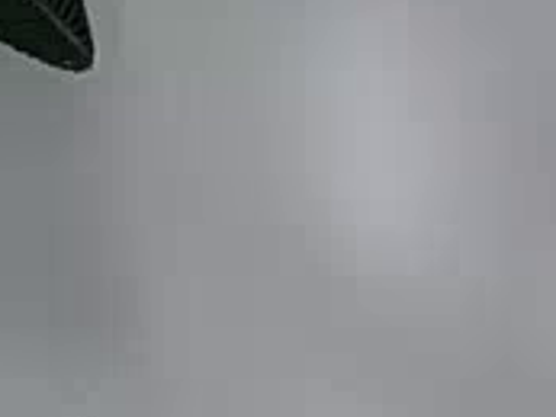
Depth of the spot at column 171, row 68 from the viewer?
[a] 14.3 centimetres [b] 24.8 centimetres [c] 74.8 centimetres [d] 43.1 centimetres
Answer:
b
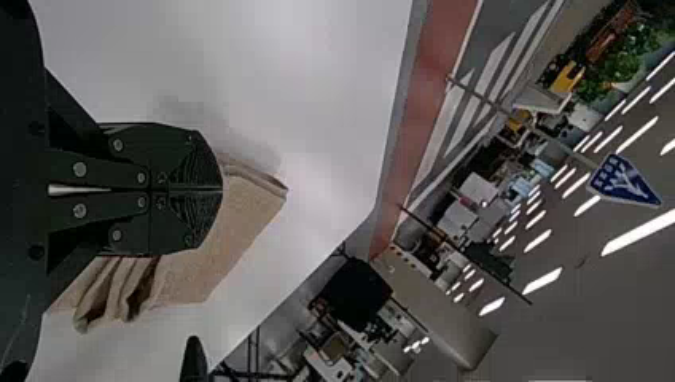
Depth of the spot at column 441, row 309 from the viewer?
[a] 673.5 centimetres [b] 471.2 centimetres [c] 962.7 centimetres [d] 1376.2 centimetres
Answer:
a
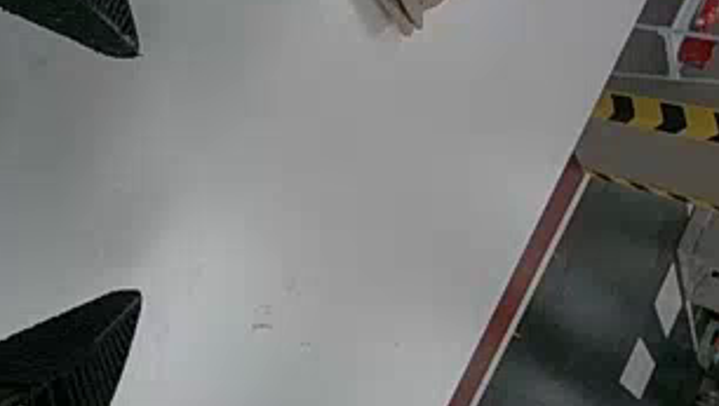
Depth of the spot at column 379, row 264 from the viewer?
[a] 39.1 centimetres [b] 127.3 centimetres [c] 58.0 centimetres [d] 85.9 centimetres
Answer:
a
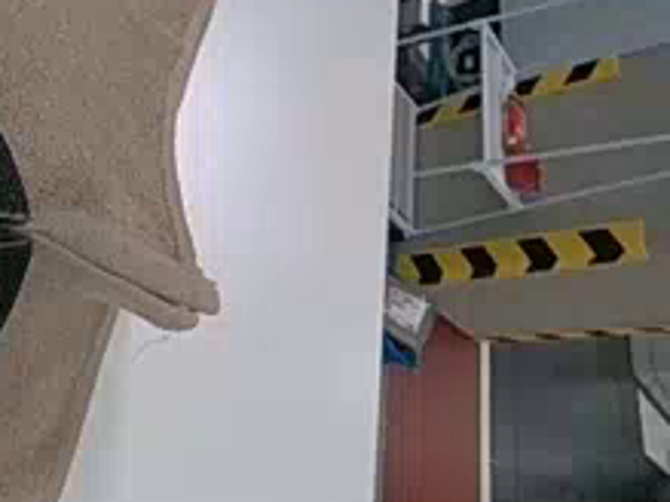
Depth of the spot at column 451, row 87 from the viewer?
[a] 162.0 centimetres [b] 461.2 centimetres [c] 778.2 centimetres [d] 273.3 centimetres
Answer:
d
